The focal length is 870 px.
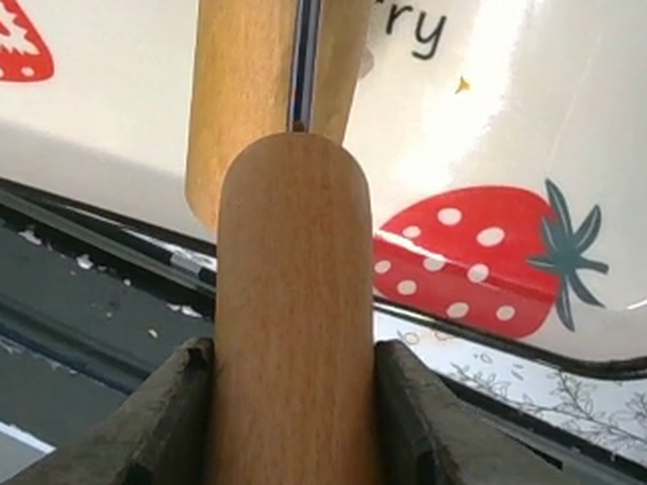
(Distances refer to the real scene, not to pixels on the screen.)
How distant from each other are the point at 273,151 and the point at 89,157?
0.202 meters

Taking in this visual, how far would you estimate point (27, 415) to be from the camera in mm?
430

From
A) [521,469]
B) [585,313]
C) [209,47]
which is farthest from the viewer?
[585,313]

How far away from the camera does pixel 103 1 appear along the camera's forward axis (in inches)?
12.09

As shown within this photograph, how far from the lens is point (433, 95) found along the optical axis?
298mm

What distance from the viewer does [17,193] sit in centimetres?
36.1

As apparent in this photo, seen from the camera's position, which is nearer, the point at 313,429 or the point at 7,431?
the point at 313,429

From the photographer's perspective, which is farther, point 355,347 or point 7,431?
point 7,431

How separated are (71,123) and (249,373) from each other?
23.6 centimetres

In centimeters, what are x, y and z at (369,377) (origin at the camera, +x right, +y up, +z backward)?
(0.7, -2.1, -13.4)

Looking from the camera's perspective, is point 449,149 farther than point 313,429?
Yes

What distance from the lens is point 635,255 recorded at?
0.311 meters

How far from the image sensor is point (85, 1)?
308mm

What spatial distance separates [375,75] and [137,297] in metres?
0.150

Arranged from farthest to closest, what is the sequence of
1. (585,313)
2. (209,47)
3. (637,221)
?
1. (585,313)
2. (637,221)
3. (209,47)

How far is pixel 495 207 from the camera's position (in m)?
0.314

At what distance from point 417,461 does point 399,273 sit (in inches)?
9.08

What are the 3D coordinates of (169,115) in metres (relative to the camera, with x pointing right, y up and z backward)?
(-0.058, 0.048, -0.324)

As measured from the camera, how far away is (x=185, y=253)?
1.173 ft

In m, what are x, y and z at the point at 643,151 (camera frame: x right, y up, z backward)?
(0.106, 0.030, -0.291)

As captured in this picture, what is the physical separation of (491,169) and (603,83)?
0.047 meters

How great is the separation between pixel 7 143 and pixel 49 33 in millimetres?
53

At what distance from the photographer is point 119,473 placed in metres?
0.087
